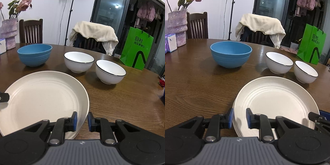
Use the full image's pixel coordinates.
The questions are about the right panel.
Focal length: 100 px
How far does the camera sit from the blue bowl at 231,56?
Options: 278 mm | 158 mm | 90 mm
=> 278 mm
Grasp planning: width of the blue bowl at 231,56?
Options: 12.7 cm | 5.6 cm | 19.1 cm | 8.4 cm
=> 12.7 cm
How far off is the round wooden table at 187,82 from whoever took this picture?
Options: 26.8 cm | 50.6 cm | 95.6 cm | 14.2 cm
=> 26.8 cm
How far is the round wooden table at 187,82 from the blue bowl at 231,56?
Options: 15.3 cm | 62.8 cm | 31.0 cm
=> 15.3 cm
